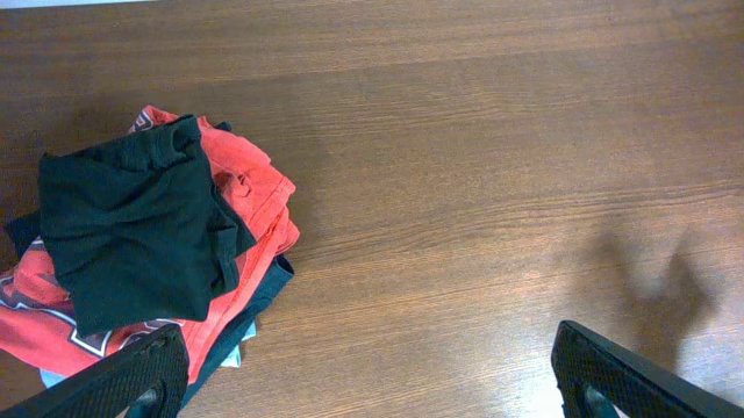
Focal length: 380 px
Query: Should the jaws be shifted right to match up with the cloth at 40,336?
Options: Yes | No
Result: No
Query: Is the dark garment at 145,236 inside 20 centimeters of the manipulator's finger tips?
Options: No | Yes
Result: No
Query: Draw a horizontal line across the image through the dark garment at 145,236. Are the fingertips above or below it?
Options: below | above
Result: below
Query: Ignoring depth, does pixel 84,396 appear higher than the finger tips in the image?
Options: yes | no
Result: no
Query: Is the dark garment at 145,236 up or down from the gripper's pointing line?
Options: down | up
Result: down
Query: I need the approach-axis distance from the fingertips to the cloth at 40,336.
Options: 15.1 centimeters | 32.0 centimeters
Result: 15.1 centimeters
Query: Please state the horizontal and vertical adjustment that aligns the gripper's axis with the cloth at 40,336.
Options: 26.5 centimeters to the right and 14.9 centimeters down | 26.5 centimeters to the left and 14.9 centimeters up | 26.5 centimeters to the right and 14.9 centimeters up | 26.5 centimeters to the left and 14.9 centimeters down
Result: 26.5 centimeters to the left and 14.9 centimeters down
